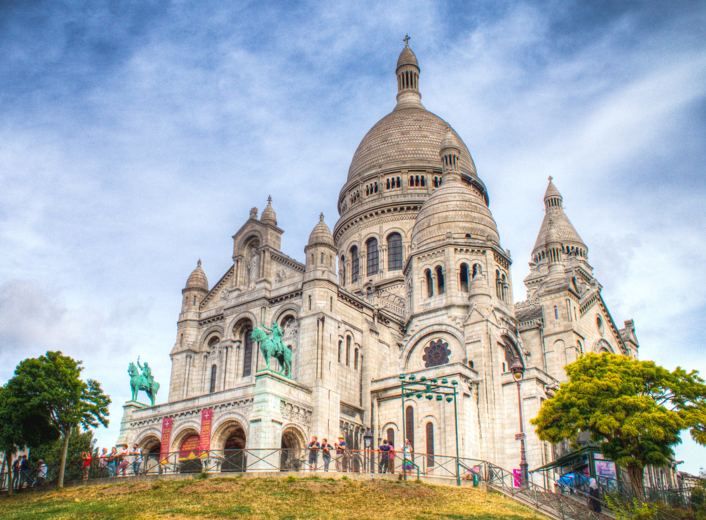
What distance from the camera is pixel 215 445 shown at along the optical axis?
125 feet

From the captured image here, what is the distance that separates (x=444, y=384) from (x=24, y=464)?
69.7 ft

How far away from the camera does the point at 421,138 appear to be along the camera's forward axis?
2707 inches

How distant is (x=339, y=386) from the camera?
43125 mm

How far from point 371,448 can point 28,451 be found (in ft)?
115

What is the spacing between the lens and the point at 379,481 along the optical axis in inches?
1154

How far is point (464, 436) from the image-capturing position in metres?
40.1

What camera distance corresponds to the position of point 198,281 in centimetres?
5047

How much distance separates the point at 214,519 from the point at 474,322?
25.9 meters

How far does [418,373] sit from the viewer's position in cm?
4431

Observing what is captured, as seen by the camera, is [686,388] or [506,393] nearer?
[686,388]

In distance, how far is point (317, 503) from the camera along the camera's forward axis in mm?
25797

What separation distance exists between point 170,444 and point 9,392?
35.2ft

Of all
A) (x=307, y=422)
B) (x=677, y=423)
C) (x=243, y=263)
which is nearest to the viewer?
(x=677, y=423)

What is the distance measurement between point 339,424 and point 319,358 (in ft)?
13.7

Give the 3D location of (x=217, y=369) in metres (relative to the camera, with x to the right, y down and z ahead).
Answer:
(-9.31, 7.47, 47.28)

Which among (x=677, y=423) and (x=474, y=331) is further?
(x=474, y=331)

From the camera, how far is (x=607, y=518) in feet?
97.1

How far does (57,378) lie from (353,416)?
18.2 meters

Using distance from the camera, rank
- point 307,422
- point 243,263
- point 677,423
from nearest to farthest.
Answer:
point 677,423
point 307,422
point 243,263

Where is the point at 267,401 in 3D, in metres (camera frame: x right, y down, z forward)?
(-4.56, 7.51, 36.72)

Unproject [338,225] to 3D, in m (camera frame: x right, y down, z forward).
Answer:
(-1.49, -3.46, 68.75)

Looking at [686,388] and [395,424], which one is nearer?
[686,388]
